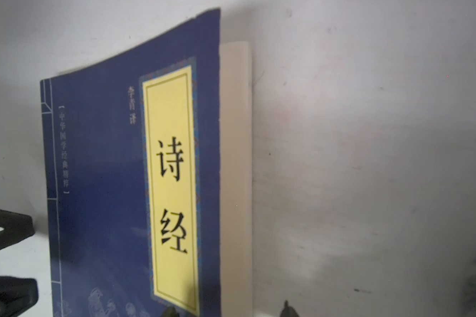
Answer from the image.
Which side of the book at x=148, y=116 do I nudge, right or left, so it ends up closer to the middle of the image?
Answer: Left.
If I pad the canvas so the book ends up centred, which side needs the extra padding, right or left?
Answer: Left.
